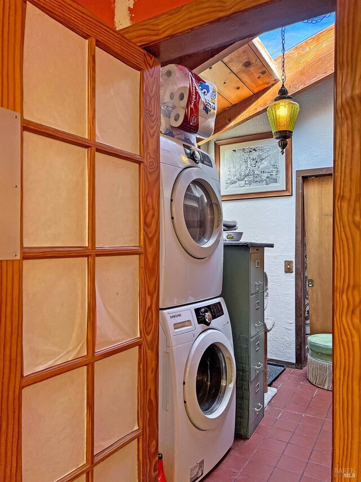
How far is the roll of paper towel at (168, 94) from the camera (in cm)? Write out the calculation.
Edges: (168, 85), (168, 105)
True size ≈ 10.8 cm
Apparent size = 105 − 85 = 20 px
Focal length ≈ 350 px
Distance = focal length × true size ÷ apparent size = 350 × 10.8 ÷ 20 = 189.0 cm
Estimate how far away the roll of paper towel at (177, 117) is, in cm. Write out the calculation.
Edges: (180, 107), (174, 127)
True size ≈ 11.3 cm
Apparent size = √((180 − 174)² + (127 − 107)²) = 21 px
Distance = focal length × true size ÷ apparent size = 350 × 11.3 ÷ 21 = 188.3 cm
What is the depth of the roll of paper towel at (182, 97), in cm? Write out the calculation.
Edges: (181, 87), (181, 107)
True size ≈ 11.0 cm
Apparent size = 107 − 87 = 20 px
Distance = focal length × true size ÷ apparent size = 350 × 11.0 ÷ 20 = 192.5 cm
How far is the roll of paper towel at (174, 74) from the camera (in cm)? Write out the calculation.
Edges: (160, 73), (189, 73)
True size ≈ 15.4 cm
Apparent size = 189 − 160 = 29 px
Distance = focal length × true size ÷ apparent size = 350 × 15.4 ÷ 29 = 185.9 cm
